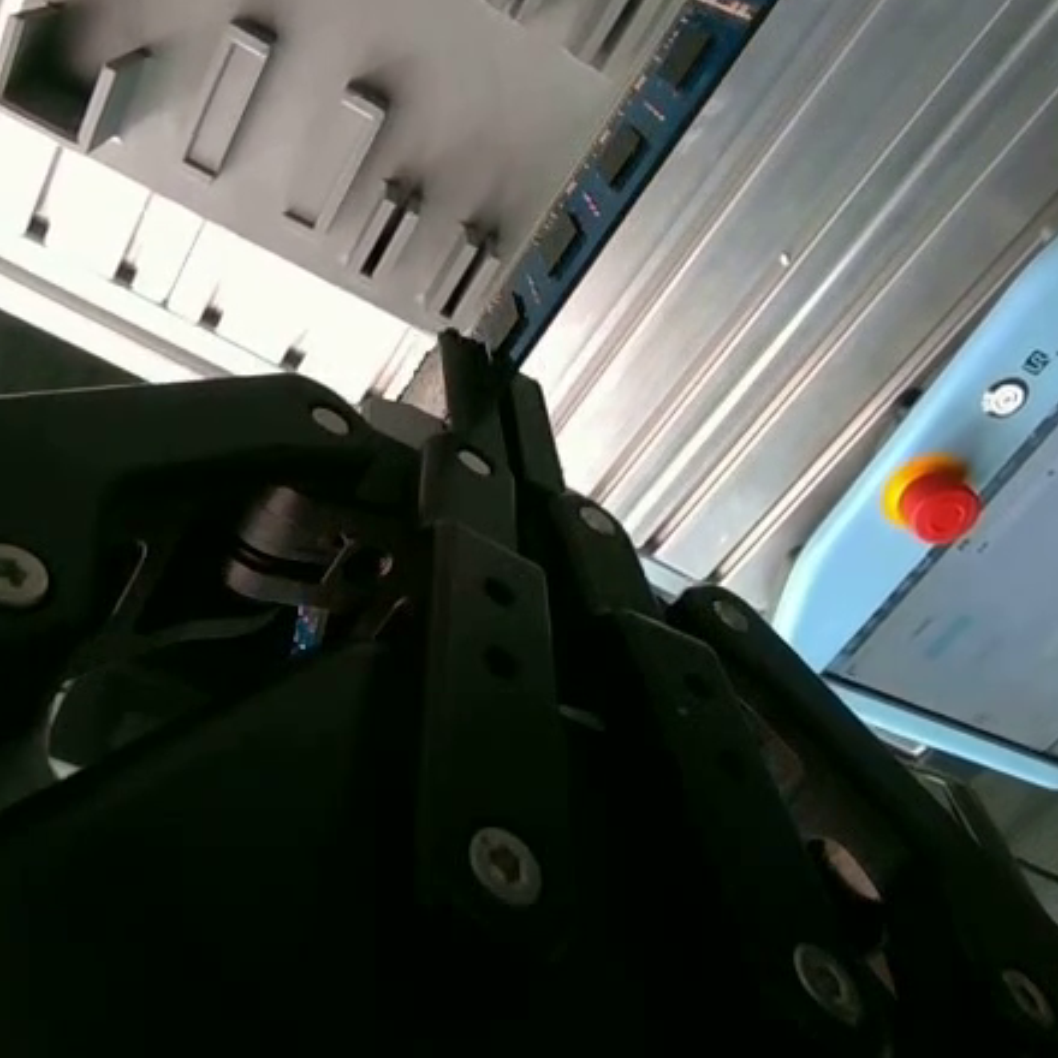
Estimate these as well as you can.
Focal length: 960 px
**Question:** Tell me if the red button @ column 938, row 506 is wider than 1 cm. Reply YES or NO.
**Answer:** YES

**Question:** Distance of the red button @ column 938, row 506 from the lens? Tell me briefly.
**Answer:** In this image, the depth of the red button @ column 938, row 506 is roughly 38.6 cm.

